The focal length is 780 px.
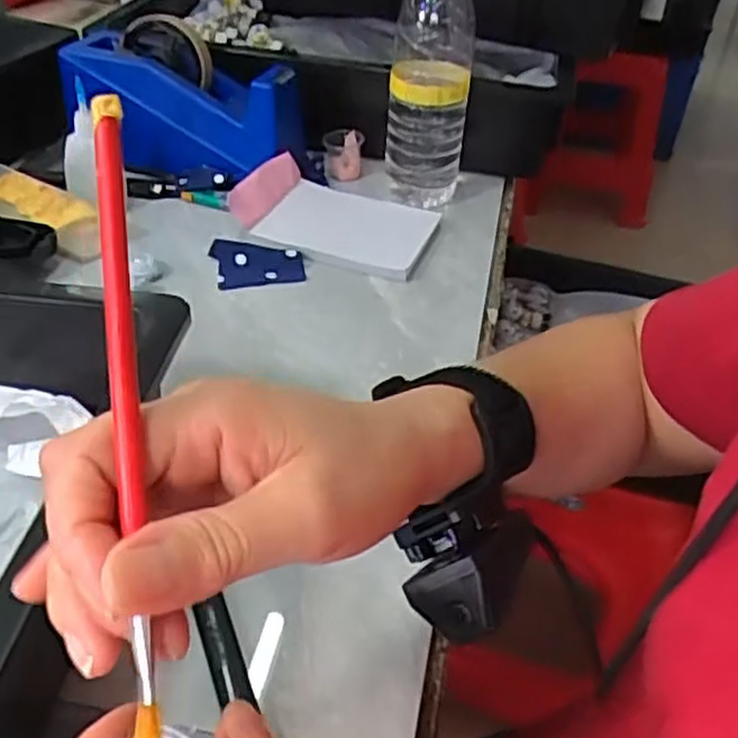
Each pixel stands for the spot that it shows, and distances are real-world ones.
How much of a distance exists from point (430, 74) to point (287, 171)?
13.9cm

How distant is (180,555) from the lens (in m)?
0.20

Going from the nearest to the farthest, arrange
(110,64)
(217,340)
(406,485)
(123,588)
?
(123,588), (406,485), (217,340), (110,64)

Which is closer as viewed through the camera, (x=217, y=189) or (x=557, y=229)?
(x=217, y=189)

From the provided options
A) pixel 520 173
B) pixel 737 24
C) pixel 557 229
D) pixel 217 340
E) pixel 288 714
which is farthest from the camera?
pixel 737 24

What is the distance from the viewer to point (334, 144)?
67.7 centimetres

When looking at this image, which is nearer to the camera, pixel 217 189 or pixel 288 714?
pixel 288 714

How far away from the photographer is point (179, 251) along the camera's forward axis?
0.60 metres

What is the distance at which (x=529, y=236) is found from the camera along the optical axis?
1812 mm

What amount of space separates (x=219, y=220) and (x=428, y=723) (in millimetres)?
414

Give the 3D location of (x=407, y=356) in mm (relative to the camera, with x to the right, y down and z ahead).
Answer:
(26, -9, 522)

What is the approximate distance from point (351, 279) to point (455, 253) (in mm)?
92

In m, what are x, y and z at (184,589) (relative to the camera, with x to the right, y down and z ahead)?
(-0.045, 0.054, 0.197)

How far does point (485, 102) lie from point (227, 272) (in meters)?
0.25

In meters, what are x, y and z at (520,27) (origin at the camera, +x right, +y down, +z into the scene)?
(0.131, -0.294, 0.658)

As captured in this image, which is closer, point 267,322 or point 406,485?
point 406,485

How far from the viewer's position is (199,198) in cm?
65.1

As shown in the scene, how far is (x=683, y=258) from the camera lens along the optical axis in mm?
2399

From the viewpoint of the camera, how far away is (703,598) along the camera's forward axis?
237 millimetres

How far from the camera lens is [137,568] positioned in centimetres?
19.2

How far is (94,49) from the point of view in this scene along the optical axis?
62.3 centimetres

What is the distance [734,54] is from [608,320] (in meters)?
2.49

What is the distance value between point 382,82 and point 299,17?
21.4cm
